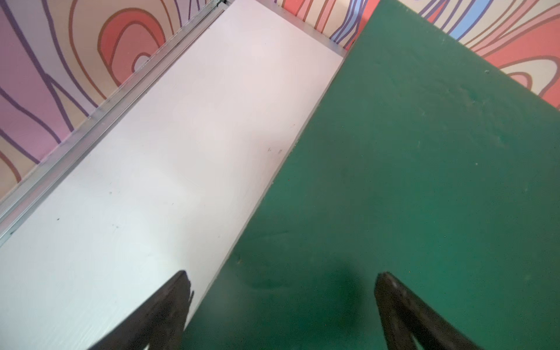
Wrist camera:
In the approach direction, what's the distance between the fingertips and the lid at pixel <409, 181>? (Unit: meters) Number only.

0.042

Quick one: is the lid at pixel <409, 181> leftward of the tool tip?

no

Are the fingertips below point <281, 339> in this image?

no

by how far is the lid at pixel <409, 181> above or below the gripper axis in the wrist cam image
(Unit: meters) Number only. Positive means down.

-0.029

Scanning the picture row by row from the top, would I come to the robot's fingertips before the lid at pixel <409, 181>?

no

